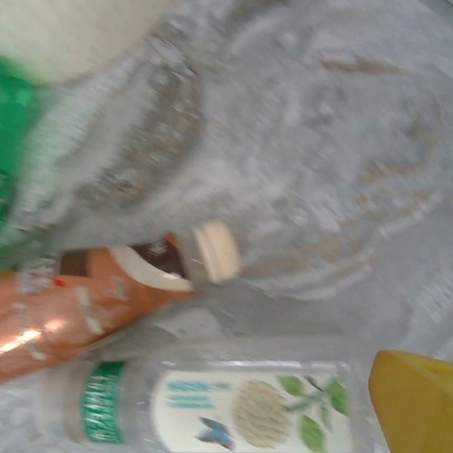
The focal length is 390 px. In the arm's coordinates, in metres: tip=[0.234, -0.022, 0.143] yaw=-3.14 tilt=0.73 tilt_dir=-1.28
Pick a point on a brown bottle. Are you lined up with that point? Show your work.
Brown bottle: pixel (59, 306)
Going straight down, the gripper lands at: (239, 346)
Gap right in the image ≈ -0.078 m
Gap up in the image ≈ 0.022 m
Image right, in the arm's axes = (cos(yaw), sin(yaw)) = (cos(-3.14), sin(-3.14)) = (-1.000, -0.002)
Image up, in the arm's axes = (-sin(yaw), cos(yaw)) = (0.002, -1.000)
Move = gap right × image right + gap up × image up = -0.078 × (-1.000, -0.002) + 0.022 × (0.002, -1.000) = (0.078, -0.022) m
Target = tip + move = (0.234, -0.022) + (0.078, -0.022) = (0.312, -0.044) m
Distance to move = √(0.078² + (-0.022)²) = 0.081 m
Lined up (within 0.02 m)? 0.081 ≥ 0.02, so no
